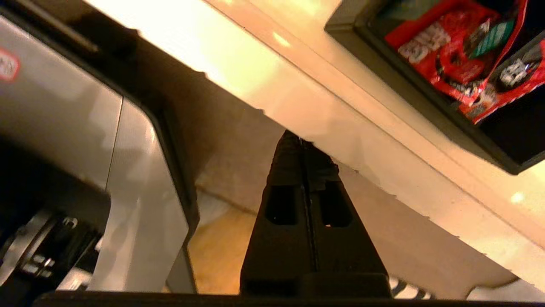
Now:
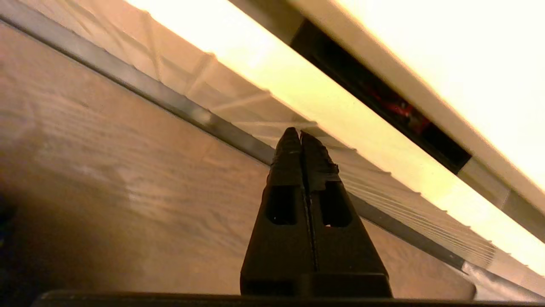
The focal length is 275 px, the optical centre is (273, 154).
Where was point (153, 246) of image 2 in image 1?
[241, 109]
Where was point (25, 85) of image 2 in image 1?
out of view
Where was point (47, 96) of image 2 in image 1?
out of view
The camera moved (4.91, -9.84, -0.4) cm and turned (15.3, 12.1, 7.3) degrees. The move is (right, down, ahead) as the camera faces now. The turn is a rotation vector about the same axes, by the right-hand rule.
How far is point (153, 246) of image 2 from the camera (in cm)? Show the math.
Same point in image 1: (241, 109)
Lens distortion: small
With the camera's turn undone = (241, 109) rotated by (-15.3, -12.1, -7.3) degrees = (179, 191)
Disparity in y = 191 - 246 = -55 px
Pixels from centre = 191 - 154 = 37 px
Depth = (focal length * move down - pixels from centre * move ahead) / disparity = (275 * (-9.84) - 37 * (-0.4)) / (-55) = (-2706 - (-14.8)) / (-55) = -2691.2 / (-55) = 48.9 cm
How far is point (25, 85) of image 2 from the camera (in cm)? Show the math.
Same point in image 1: out of view, so can't triangulate
Depth by eye ~ 41.4 cm
